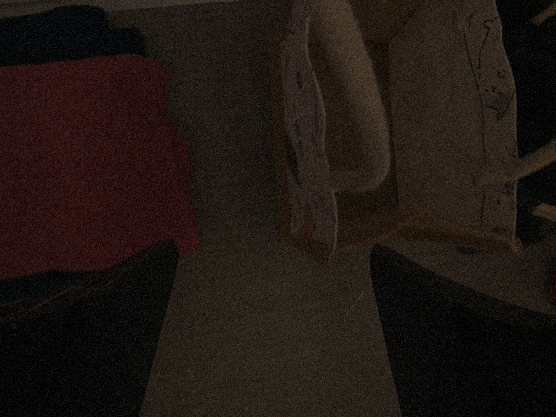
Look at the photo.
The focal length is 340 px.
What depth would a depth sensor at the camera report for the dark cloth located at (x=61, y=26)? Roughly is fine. 30 centimetres.
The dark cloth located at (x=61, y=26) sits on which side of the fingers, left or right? Left.
